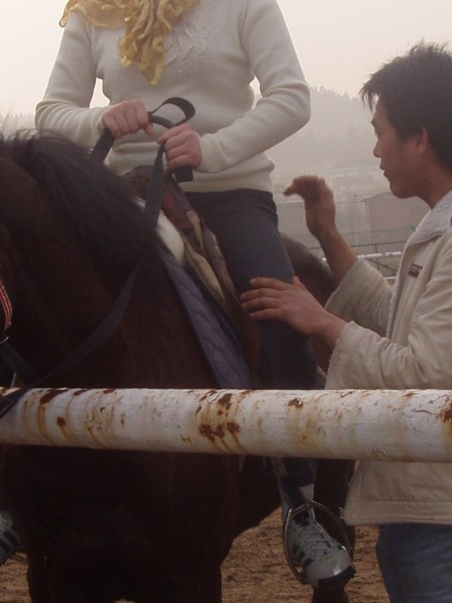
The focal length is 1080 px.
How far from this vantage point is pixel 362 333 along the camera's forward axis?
219 cm

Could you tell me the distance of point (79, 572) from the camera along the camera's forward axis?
2525 mm

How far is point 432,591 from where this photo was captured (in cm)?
211

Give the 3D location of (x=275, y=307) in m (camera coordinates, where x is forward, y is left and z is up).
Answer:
(2.48, -0.11, -0.01)

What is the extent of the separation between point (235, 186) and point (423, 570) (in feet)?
4.85

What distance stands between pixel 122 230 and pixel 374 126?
652mm

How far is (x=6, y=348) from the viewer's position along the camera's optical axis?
7.73ft

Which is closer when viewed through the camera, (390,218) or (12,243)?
(12,243)

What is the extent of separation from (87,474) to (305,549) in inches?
29.6

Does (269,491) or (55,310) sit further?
(269,491)

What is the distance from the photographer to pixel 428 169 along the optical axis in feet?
7.65

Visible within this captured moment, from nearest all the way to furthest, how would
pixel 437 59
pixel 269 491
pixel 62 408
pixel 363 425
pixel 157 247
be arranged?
1. pixel 363 425
2. pixel 62 408
3. pixel 437 59
4. pixel 157 247
5. pixel 269 491

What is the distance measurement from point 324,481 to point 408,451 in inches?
99.5

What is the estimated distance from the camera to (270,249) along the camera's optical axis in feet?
10.2

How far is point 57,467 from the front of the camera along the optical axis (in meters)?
2.48

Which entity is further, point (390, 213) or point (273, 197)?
point (390, 213)

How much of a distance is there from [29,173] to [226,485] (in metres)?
0.92

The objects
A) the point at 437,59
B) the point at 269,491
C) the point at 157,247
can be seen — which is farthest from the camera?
the point at 269,491

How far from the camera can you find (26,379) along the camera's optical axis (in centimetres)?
246

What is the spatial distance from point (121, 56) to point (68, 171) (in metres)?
0.81

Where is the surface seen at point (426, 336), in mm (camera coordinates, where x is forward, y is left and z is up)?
(2055, -379, -66)

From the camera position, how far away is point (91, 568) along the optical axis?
8.26 feet

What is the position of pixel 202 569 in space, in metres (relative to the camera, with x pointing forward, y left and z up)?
(2.62, 0.06, -0.66)
